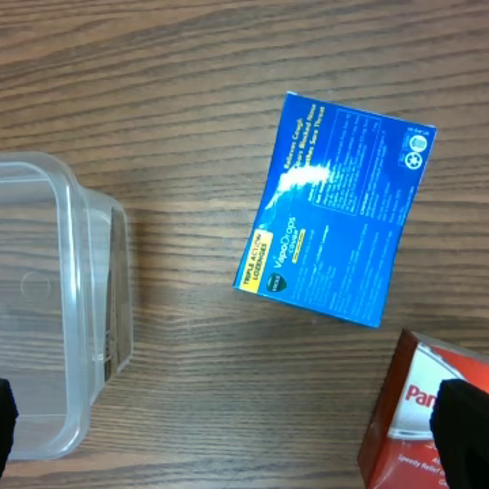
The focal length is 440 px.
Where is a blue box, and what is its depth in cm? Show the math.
Pixel: (349, 154)
Edge pixels: (307, 307), (361, 112)
Span in the image = sqrt((361 - 307)^2 + (307 - 112)^2) = 202 px
Physical span ≈ 10.9 cm
Distance from the camera = focal length * physical span / span in the image = 440 * 10.9 / 202 = 23.7 cm
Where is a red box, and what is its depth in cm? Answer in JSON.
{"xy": [401, 463], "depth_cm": 23.1}
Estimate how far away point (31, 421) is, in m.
0.296
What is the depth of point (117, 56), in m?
0.284
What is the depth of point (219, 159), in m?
0.276
